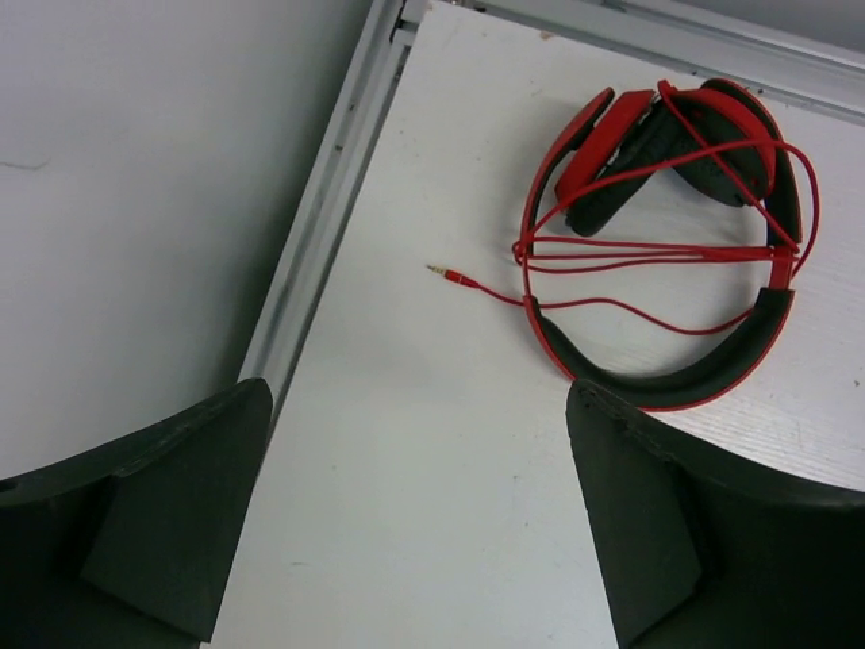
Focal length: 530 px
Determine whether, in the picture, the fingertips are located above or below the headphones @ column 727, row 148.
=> In the picture, the fingertips are below the headphones @ column 727, row 148.
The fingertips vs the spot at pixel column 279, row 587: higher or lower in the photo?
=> The fingertips are higher in the photo.
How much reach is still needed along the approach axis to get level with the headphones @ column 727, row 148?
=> The headphones are 173 millimetres ahead.
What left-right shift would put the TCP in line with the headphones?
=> For the headphones: 163 millimetres right.
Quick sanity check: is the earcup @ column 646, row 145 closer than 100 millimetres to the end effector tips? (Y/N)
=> N.
